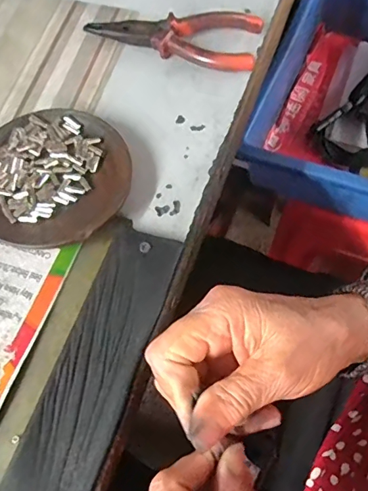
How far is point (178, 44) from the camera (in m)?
0.360
